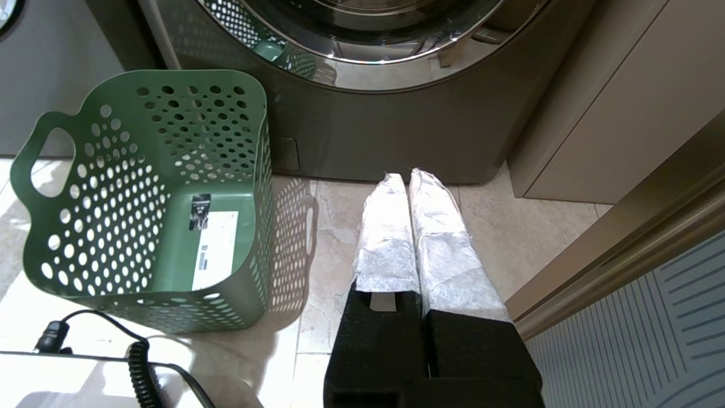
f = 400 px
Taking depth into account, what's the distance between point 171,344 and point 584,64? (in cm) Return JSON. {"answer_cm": 86.3}
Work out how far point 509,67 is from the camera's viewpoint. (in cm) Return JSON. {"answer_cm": 63.5}
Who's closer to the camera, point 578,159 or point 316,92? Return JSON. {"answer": "point 316,92"}
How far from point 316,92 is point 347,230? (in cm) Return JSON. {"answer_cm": 30.9}
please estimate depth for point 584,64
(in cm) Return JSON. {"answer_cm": 65.4}
